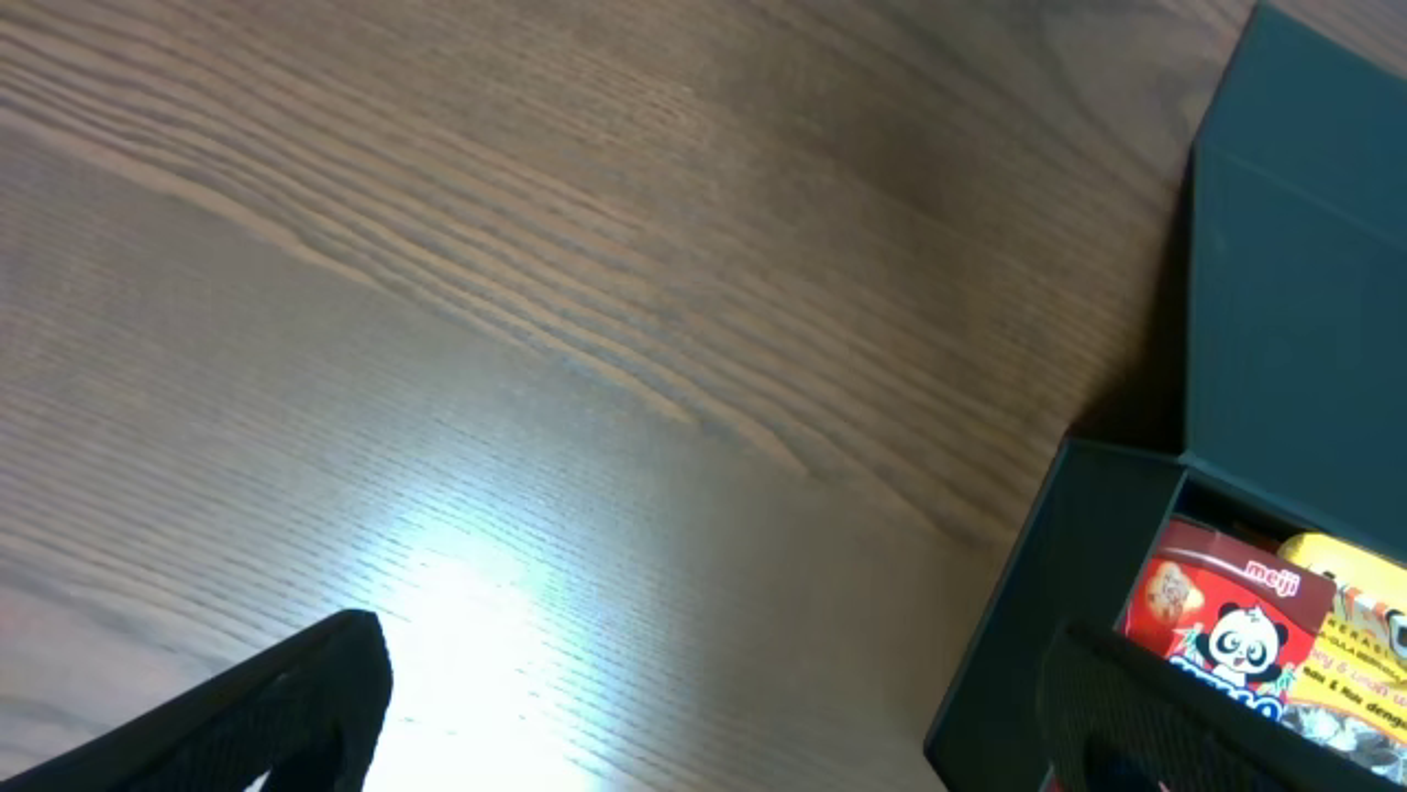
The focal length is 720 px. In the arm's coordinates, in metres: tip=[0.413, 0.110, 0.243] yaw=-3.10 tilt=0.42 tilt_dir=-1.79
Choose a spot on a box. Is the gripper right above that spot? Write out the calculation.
Box: at (1291, 460)
Spot straight below the gripper: (647, 442)
Gap right in the picture: about 0.270 m
Gap up in the picture: about 0.000 m
Picture right, in the arm's axes = (cos(yaw), sin(yaw)) = (cos(-3.10), sin(-3.10)) = (-0.999, -0.042)
Picture up, in the arm's axes = (-sin(yaw), cos(yaw)) = (0.042, -0.999)
Move = gap right * picture right + gap up * picture up = 0.270 * (-0.999, -0.042) + 0.000 * (0.042, -0.999) = (-0.270, -0.011) m
Target = tip + move = (0.413, 0.110) + (-0.270, -0.011) = (0.143, 0.099) m
Length of the move = sqrt((-0.270)^2 + (-0.011)^2) = 0.270 m
Lined up (within 0.02 m)? 0.270 >= 0.02, so no
